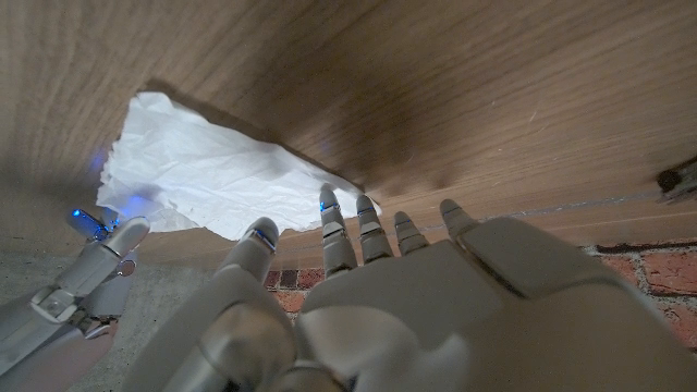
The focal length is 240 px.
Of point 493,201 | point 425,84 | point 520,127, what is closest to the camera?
point 425,84

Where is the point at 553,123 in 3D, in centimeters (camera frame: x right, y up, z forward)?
(11.6, 4.0, 13.3)

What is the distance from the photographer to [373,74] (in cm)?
10.5

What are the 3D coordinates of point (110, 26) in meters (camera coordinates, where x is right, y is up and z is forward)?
(-0.084, 0.059, 0.088)

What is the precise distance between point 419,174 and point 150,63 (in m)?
0.169

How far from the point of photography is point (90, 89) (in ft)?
0.376

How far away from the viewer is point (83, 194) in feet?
0.761

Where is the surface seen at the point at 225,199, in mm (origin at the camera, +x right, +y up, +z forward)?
(-105, 2, 216)

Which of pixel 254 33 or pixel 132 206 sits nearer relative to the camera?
pixel 254 33

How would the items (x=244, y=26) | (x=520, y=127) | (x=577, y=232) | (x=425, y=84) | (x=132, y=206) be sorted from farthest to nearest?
(x=577, y=232), (x=132, y=206), (x=520, y=127), (x=425, y=84), (x=244, y=26)

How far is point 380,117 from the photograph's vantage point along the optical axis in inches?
5.09

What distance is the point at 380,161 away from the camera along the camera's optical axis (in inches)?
6.75

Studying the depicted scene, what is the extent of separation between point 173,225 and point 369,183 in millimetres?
196

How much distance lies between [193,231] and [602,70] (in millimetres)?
432

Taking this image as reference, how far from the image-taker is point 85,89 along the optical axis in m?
0.115

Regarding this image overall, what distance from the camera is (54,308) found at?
16.3cm

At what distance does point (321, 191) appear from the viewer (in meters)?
0.196

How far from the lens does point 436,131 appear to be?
0.140 metres

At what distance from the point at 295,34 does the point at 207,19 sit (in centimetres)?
3.0

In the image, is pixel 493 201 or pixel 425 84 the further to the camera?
pixel 493 201

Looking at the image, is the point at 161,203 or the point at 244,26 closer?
the point at 244,26

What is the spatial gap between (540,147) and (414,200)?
10.6cm
